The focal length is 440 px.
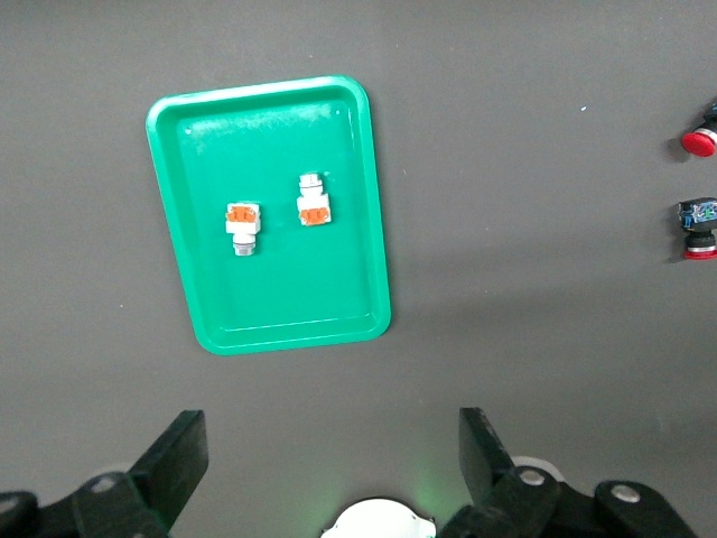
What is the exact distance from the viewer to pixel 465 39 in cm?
50.6

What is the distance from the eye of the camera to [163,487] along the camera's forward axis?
0.119 meters

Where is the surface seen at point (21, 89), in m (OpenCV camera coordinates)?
(-0.408, -0.222, 0.518)

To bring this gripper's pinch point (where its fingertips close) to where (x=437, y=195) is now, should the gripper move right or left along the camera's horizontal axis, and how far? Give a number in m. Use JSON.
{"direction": "right", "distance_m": 0.107}

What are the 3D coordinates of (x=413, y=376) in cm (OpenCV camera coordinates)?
(7.5, 14.8, 63.0)

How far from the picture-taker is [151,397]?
0.638 metres

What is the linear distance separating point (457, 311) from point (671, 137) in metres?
0.344

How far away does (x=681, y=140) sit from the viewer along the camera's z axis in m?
0.539

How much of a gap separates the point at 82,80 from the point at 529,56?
1.752ft

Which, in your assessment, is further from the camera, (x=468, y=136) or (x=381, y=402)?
(x=381, y=402)

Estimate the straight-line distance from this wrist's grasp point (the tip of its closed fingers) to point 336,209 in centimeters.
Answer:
42.2

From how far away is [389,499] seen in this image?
27.29 inches

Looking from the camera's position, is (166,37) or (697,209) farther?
(697,209)

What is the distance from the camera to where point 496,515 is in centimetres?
8.6

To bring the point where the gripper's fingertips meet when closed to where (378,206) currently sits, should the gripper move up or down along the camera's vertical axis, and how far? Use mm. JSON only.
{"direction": "up", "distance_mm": 144}

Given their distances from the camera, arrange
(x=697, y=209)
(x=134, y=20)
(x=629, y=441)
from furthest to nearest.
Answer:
(x=629, y=441) → (x=697, y=209) → (x=134, y=20)

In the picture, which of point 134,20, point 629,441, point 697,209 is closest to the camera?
point 134,20

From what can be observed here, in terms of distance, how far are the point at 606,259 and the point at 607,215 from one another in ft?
0.196

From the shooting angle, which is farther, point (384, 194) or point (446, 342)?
point (446, 342)

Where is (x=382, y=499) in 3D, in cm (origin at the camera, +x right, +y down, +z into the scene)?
(3.3, 36.0, 69.0)

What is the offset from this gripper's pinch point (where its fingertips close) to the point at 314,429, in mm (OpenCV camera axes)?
(-62, 174, 491)

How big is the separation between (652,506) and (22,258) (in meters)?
0.712

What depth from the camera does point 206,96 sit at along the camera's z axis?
1.651 ft

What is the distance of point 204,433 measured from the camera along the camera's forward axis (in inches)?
5.98

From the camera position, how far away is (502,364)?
62.6cm

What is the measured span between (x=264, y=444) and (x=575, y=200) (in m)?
0.564

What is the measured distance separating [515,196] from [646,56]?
0.712ft
